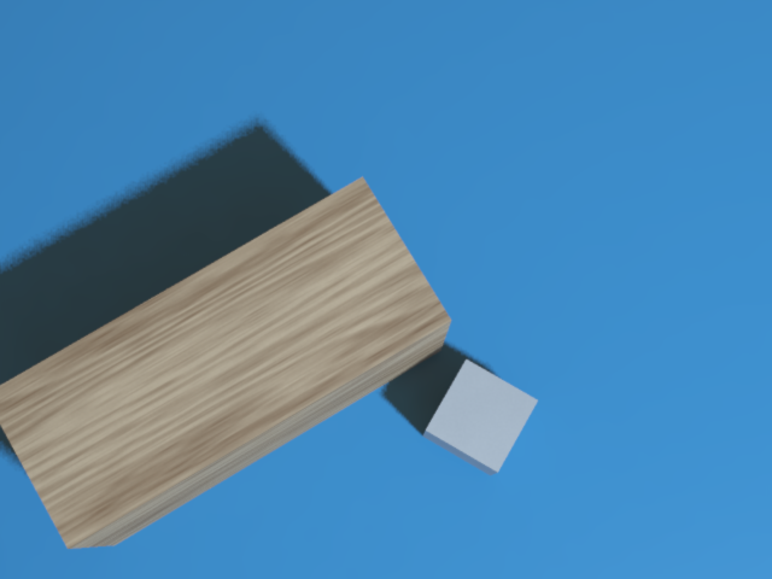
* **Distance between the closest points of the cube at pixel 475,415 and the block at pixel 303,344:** 10mm
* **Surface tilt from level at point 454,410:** 0 deg
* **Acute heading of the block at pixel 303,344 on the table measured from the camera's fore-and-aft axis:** 57 deg
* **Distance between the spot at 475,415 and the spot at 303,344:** 70mm
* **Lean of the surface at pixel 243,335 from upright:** 90 deg
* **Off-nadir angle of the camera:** 11 deg
